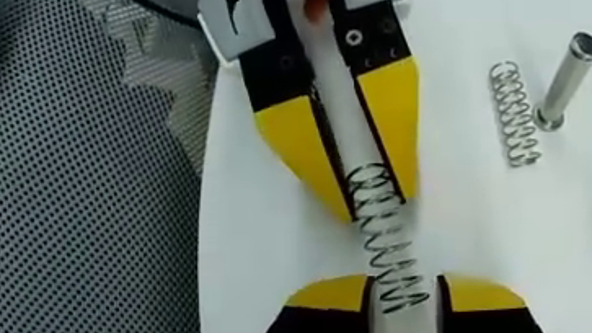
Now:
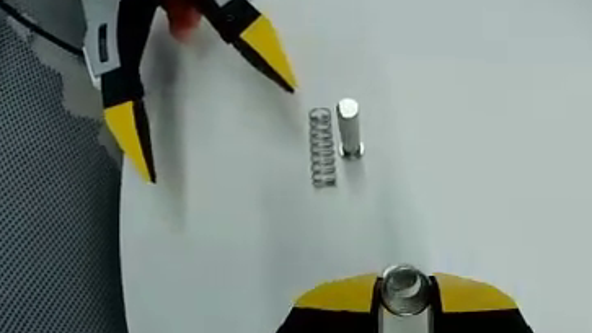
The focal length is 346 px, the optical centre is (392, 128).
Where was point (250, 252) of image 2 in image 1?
[421, 261]
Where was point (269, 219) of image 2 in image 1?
[450, 212]
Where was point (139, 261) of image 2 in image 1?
[233, 279]
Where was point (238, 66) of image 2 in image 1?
hidden
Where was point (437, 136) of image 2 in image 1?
out of view
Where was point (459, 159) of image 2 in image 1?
out of view
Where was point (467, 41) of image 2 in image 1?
out of view
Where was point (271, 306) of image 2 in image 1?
out of view
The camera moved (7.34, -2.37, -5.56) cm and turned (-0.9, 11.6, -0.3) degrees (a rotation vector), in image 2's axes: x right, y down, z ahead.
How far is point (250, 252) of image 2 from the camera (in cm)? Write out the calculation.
Same point in image 1: (421, 261)
Lens distortion: too large to triangulate
Estimated depth ~ 19.5 cm
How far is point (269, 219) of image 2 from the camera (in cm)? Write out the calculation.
Same point in image 1: (450, 212)
Lens distortion: too large to triangulate
Estimated depth ~ 20.6 cm
